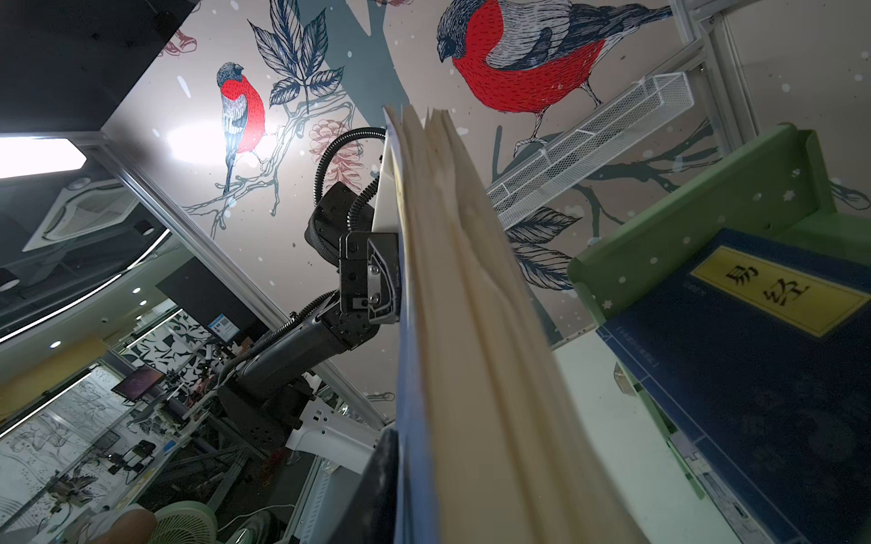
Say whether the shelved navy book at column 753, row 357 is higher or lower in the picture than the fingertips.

The shelved navy book at column 753, row 357 is higher in the picture.

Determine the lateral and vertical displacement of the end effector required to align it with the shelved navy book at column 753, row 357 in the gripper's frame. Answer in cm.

It's 19.6 cm to the right and 4.2 cm down.

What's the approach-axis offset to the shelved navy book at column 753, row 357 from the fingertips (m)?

About 0.079 m along the axis.

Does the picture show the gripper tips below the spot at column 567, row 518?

No.

